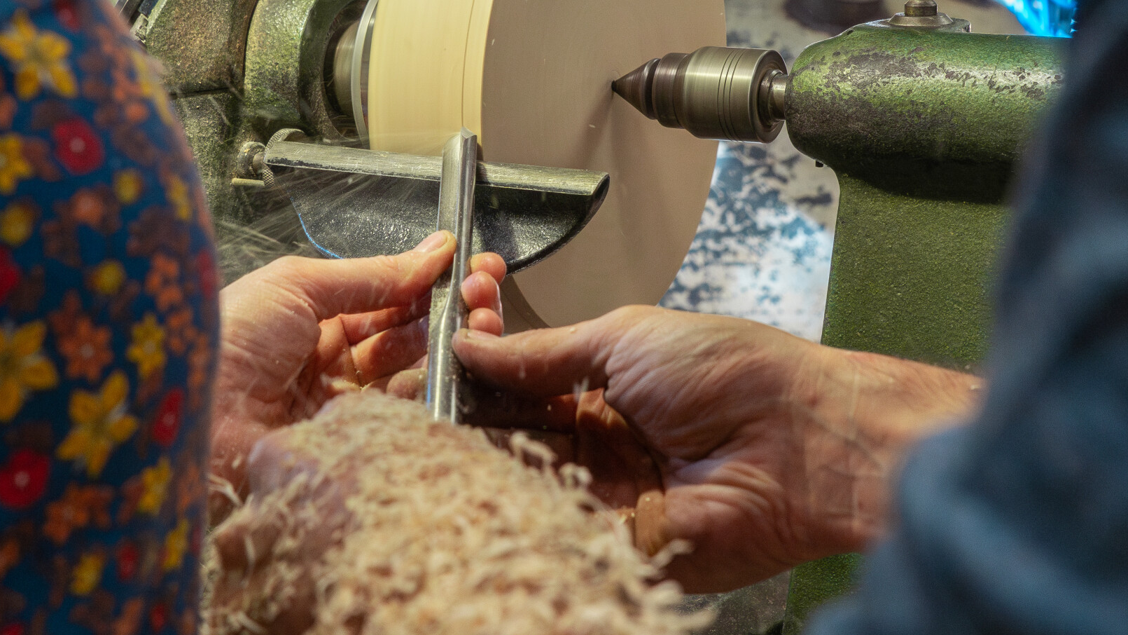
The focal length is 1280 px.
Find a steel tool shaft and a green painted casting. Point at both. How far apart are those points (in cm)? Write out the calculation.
Steel tool shaft: pixel (450, 280), depth ≈ 58.7 cm
Green painted casting: pixel (912, 200), depth ≈ 64.8 cm
Offset in the image plane ≈ 23.4 cm
Depth offset = 64.8 − 58.7 = 6.1 cm
Distance = √(offset in the image plane² + depth offset²) = √(23.4² + 6.1²) = 24.2 cm
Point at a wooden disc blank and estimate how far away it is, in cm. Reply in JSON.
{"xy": [555, 39], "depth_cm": 65.5}
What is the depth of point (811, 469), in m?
0.537
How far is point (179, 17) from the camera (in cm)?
65.0
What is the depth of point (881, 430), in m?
0.527
